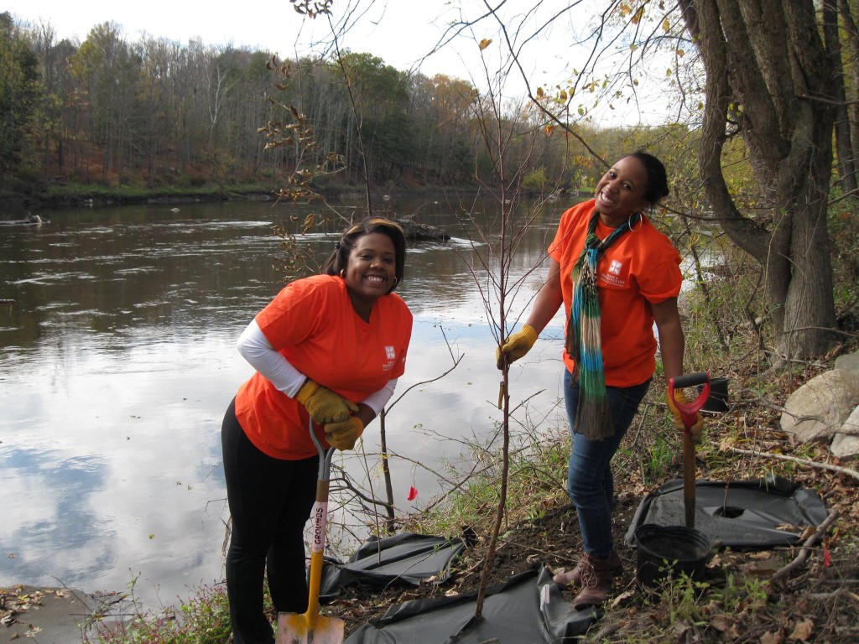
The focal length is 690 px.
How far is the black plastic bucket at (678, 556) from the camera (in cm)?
254.5
